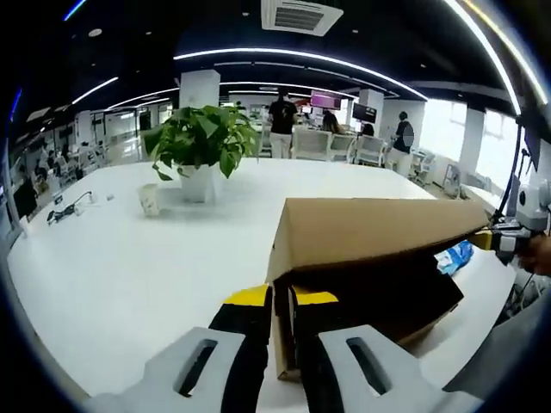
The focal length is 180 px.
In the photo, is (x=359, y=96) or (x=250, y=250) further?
(x=359, y=96)

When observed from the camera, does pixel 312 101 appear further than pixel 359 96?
No

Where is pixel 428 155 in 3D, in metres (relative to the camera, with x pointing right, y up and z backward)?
(3.828, 1.294, -3.489)

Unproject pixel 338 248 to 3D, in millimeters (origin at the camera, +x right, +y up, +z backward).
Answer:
(29, -22, -87)

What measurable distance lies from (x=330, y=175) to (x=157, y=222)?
2.501 feet

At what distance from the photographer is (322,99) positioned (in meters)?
3.012

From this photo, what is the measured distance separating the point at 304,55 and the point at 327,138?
292.4 cm

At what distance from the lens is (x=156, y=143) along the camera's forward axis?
0.337 m

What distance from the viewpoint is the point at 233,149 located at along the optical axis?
49.3 centimetres

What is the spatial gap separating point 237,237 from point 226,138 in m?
0.276

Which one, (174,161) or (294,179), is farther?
(294,179)

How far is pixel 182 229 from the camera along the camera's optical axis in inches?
15.94

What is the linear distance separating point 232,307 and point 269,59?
565.0 cm

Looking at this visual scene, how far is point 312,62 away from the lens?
12.981ft

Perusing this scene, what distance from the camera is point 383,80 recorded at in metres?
4.087

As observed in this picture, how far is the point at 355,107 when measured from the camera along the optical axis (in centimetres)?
325.5

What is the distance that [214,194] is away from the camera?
544mm

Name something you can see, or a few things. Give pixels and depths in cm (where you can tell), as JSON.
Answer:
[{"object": "potted plant", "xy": [200, 143], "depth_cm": 40.2}, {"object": "brown cardboard shoe box", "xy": [370, 296]}, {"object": "white table", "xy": [129, 275]}, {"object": "paper cup", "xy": [151, 198], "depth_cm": 41.8}]
